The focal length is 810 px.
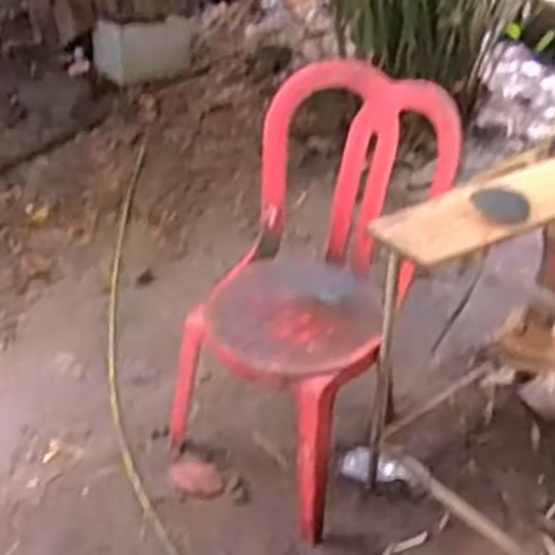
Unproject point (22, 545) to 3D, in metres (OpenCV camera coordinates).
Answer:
(-0.606, 0.638, 1.868)

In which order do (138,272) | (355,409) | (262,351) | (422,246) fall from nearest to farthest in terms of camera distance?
(422,246) → (262,351) → (355,409) → (138,272)

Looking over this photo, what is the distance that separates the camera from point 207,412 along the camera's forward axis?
7.051ft

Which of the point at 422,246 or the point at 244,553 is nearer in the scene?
the point at 422,246

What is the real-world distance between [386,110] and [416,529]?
99.0 cm

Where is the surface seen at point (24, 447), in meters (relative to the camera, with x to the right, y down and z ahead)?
(-0.705, 0.472, 2.196)

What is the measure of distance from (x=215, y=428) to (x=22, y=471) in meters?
0.542

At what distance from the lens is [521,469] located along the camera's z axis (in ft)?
6.938

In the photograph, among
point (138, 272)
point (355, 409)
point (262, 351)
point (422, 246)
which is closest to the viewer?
point (422, 246)

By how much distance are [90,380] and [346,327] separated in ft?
2.829

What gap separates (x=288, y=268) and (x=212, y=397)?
16.53 inches

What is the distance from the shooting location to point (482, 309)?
2.857m

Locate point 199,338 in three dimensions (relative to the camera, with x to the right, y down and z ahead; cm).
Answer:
(-18.6, 14.5, 191.9)

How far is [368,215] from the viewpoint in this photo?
6.538ft

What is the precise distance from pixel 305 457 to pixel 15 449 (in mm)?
889

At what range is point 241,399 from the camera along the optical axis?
226.3 centimetres

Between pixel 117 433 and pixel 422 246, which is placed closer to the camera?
pixel 422 246

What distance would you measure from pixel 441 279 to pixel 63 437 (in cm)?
143.4

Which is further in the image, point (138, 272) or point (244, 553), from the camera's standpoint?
point (138, 272)

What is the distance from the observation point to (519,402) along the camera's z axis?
2298mm

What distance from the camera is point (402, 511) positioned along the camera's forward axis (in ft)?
6.544

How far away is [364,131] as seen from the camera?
6.175ft

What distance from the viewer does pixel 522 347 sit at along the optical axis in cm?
211.9
